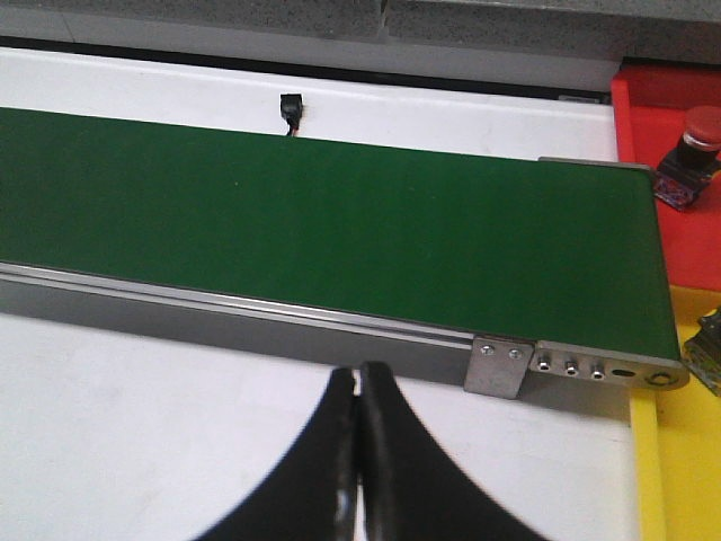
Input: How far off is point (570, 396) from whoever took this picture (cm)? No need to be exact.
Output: 36 cm
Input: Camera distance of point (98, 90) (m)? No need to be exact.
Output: 0.59 m
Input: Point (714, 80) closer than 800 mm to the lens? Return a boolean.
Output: true
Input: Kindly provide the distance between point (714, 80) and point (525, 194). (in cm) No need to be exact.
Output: 26 cm
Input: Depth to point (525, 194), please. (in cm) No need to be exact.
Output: 38 cm
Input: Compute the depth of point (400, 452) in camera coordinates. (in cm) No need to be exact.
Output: 8 cm
